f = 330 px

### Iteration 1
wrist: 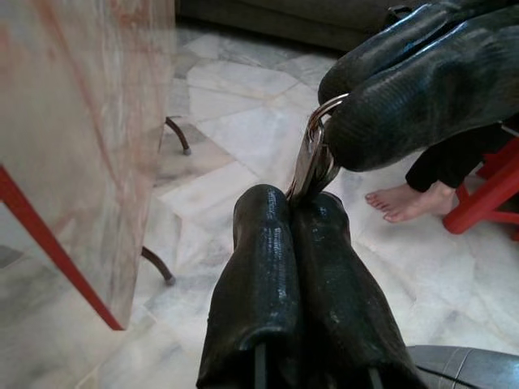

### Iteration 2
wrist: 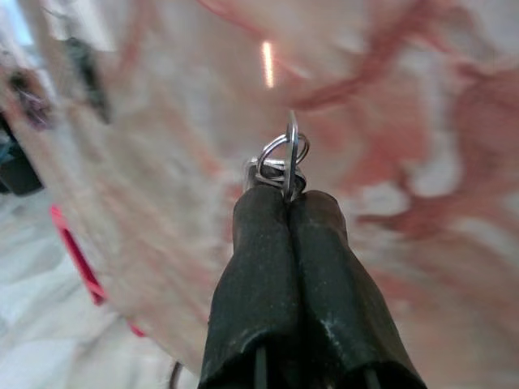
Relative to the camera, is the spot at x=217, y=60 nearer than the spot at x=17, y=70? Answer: yes
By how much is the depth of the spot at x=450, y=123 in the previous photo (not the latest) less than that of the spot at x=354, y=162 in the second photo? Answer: 9.4 cm
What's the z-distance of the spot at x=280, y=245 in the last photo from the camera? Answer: 6.6 cm
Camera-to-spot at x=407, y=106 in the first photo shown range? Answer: 7.2 cm
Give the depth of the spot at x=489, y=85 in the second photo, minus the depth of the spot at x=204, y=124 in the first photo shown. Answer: -108.2 cm
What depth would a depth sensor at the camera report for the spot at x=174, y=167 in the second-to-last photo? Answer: 106.3 cm
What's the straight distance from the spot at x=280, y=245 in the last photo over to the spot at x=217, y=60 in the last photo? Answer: 16.5 cm
